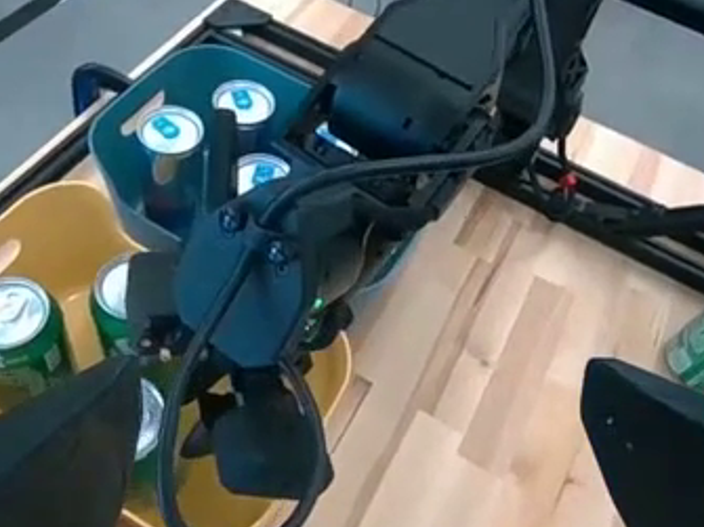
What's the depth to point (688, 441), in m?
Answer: 0.085
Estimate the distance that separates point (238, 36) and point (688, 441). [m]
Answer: 0.792
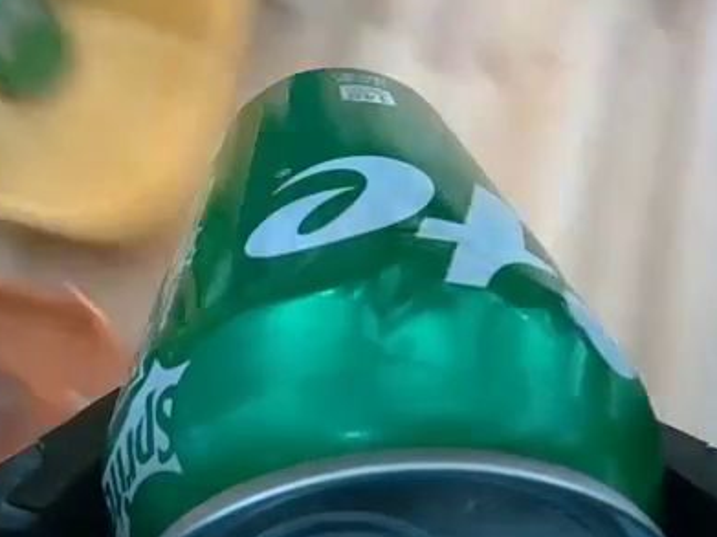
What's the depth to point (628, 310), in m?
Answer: 0.417
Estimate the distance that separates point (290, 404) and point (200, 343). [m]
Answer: 0.013
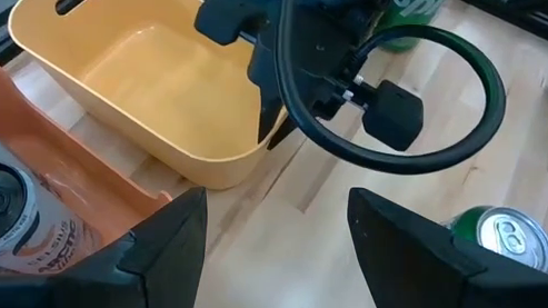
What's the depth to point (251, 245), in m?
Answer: 0.367
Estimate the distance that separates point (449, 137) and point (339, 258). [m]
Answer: 0.211
